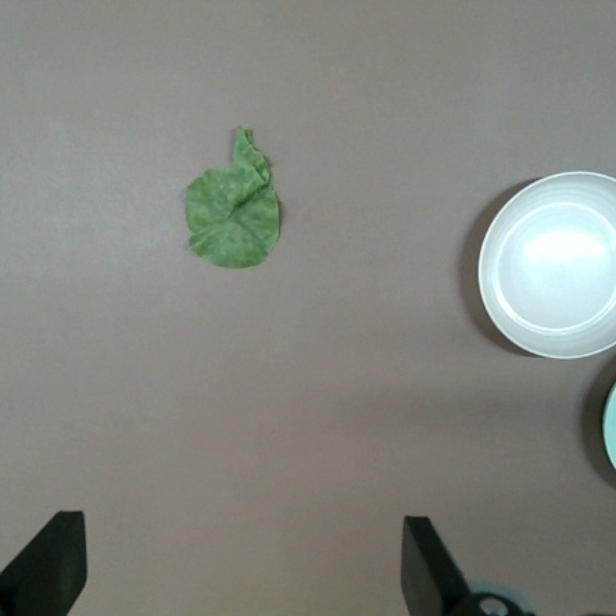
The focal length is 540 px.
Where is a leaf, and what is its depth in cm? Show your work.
Location: (233, 214)
Edge pixels: (186, 201), (275, 195)
Size in pixels = sqrt((275 - 186)**2 + (201 - 195)**2) = 89 px
Physical size ~ 9.7 cm
Depth = focal length * physical size / size in pixels = 540 * 9.7 / 89 = 58.9 cm
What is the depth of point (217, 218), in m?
0.584
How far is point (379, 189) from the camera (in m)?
0.583
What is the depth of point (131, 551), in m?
0.649
